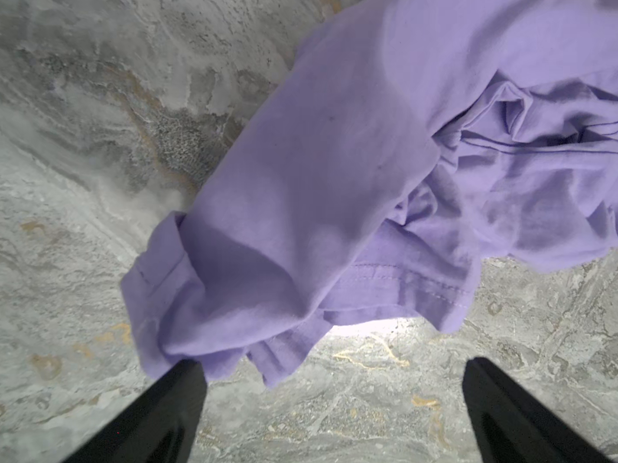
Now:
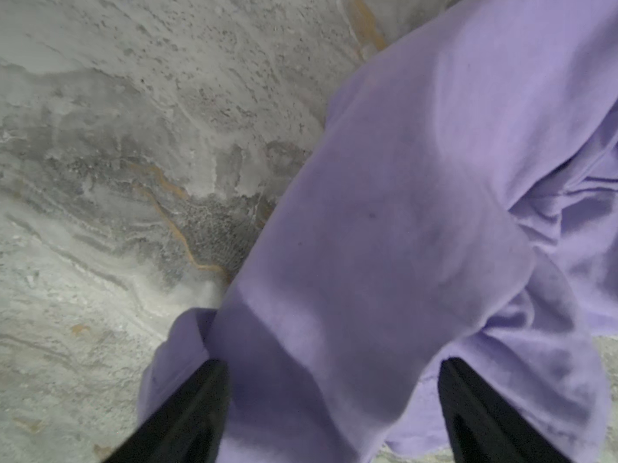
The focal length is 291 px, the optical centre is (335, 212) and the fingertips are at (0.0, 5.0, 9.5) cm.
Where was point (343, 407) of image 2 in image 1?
[301, 267]
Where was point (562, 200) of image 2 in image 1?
[462, 144]
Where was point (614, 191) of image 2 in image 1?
[498, 151]
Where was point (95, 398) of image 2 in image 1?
[40, 302]
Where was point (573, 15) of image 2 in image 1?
[468, 9]
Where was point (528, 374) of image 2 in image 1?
[432, 252]
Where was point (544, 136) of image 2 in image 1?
[451, 91]
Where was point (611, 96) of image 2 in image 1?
[492, 68]
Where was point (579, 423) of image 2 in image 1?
[461, 279]
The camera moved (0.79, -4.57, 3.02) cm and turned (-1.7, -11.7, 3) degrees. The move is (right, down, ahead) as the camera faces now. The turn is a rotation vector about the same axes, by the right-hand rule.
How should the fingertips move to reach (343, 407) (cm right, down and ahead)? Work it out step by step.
In image 1: (301, 267)
Lens distortion: small
Corrected for the turn = (301, 267) rotated by (1.7, 11.7, -3) degrees = (363, 258)
Shift in y = 258 - 407 = -149 px
Pixels from centre = 258 - 212 = 46 px
Depth = (focal length · move down - pixels from centre · move ahead) / shift = (291 · (-4.57) - 46 · 3.02) / (-149) = (-1329.87 - 138.92) / (-149) = -1468.79 / (-149) = 9.9 cm
Right of the camera ≈ 0.3 cm
Down from the camera ≈ 6.2 cm
Offset = (right, down, depth) - fingertips = (0.3, 6.2, 9.9) - (0.0, 5.0, 9.5) = (0.3, 1.2, 0.4) cm
Between the fingers? maybe
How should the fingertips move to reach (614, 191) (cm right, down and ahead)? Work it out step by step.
In image 1: (498, 151)
Lens distortion: small
Corrected for the turn = (498, 151) rotated by (1.7, 11.7, -3) degrees = (585, 120)
Shift in y = 120 - 191 = -71 px
Pixels from centre = 120 - 212 = -92 px
Depth = (focal length · move down - pixels from centre · move ahead) / shift = (291 · (-4.57) - (-92) · 3.02) / (-71) = (-1329.87 - (-277.84)) / (-71) = -1052.03 / (-71) = 14.8 cm
Right of the camera = (x - centre x) · depth / focal length = (614 - 335) · 14.8 / 291 = 14.2 cm
Down from the camera = (y - centre y) · depth / focal length = (191 - 212) · 14.8 / 291 = -1.1 cm
Offset = (right, down, depth) - fingertips = (14.2, -1.1, 14.8) - (0.0, 5.0, 9.5) = (14.2, -6.1, 5.3) cm
Between the fingers? no
